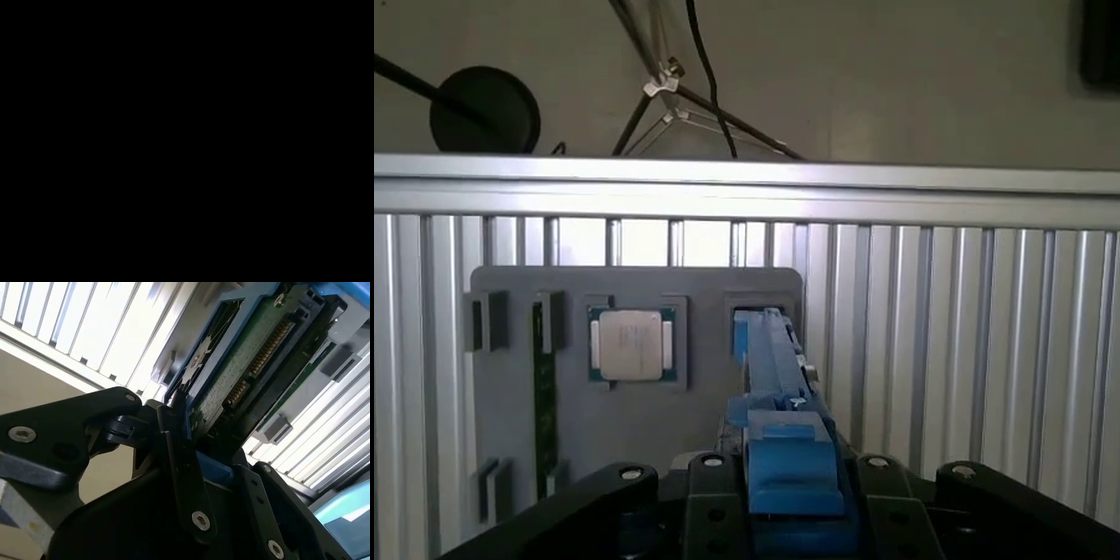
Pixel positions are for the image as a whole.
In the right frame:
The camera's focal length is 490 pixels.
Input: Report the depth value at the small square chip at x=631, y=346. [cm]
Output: 29.3cm
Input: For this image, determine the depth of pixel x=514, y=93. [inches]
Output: 42.9in
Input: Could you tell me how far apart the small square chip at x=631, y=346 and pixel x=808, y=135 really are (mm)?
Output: 928mm
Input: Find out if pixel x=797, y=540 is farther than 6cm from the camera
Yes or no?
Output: yes
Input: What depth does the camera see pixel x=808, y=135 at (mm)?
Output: 1120mm
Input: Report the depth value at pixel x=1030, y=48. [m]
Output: 1.128m
